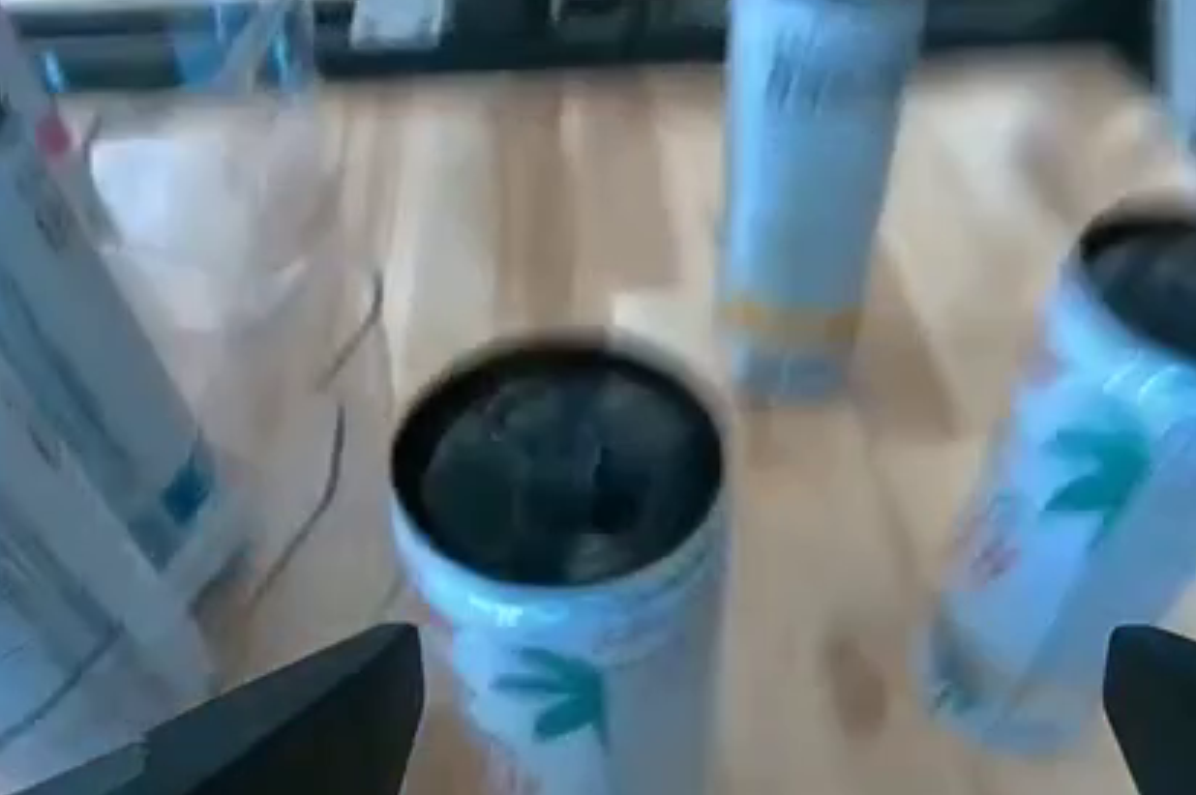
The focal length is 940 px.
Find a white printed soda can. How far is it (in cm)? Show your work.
Pixel: (558, 451)
Opposite edges: (431, 619), (718, 619)
Span in the image = 718 - 431 = 287 px
Physical span ~ 4.7 cm
Distance = focal length * physical span / span in the image = 940 * 4.7 / 287 = 15.4 cm
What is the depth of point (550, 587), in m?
0.14
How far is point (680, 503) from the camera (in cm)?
14.5
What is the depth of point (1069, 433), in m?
0.19
